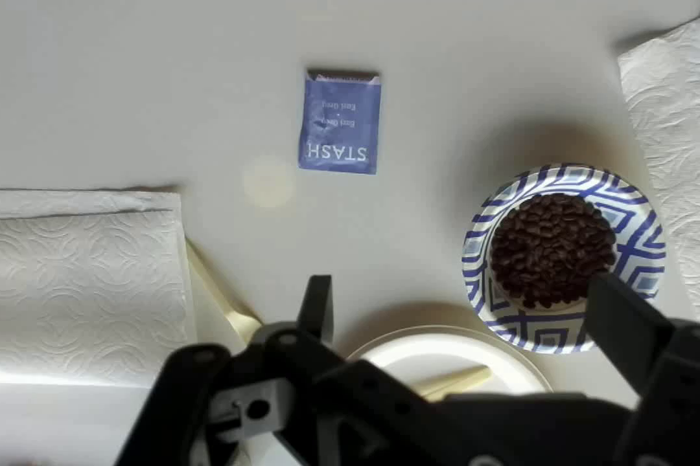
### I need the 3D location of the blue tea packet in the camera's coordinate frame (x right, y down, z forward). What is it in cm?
[-2.5, -10.1, 38.4]

